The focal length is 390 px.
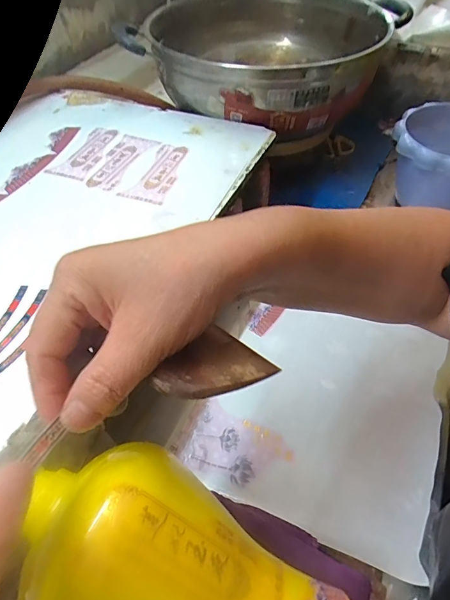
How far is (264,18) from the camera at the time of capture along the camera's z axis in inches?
25.25

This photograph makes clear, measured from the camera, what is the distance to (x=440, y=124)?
0.56 metres

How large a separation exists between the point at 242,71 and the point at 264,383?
345mm

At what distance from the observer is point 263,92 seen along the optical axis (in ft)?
1.51

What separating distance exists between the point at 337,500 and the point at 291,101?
43.7 cm

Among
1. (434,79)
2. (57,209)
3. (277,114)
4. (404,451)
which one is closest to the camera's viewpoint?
(404,451)

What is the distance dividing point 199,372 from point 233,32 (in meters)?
0.70

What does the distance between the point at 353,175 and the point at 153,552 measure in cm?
59.6

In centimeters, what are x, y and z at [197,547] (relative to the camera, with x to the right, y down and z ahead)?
(-1.4, 12.2, 18.9)

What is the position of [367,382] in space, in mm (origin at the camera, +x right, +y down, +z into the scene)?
(153, 89, 414)

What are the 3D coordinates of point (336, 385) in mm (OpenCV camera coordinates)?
(120, 92, 414)

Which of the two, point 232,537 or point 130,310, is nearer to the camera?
point 130,310

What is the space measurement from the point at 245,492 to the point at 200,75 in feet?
1.50

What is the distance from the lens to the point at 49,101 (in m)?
0.57

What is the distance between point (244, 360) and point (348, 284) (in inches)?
3.74

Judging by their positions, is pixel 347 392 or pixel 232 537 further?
pixel 347 392

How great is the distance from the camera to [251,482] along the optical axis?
35.1 cm

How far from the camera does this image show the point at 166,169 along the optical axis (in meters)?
0.45

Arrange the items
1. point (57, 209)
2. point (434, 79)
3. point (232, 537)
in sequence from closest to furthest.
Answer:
point (232, 537) → point (57, 209) → point (434, 79)

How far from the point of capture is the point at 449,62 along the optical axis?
0.70 m

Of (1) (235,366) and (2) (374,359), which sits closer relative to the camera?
(1) (235,366)

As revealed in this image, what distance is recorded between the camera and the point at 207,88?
47.9cm

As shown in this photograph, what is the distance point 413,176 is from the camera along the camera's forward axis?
51.7cm
